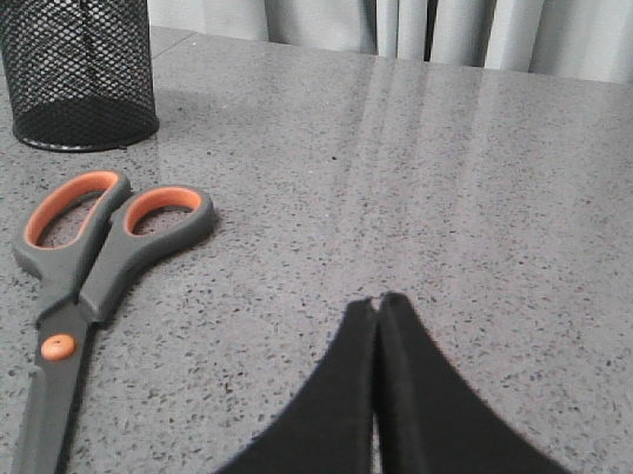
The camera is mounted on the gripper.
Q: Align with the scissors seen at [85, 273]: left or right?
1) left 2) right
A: 1) left
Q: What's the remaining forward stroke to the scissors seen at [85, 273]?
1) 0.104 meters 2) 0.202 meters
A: 1) 0.104 meters
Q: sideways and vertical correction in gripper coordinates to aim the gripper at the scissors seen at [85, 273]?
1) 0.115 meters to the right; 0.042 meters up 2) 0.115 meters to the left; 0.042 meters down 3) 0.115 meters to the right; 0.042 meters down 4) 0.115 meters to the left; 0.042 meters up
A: 2) 0.115 meters to the left; 0.042 meters down
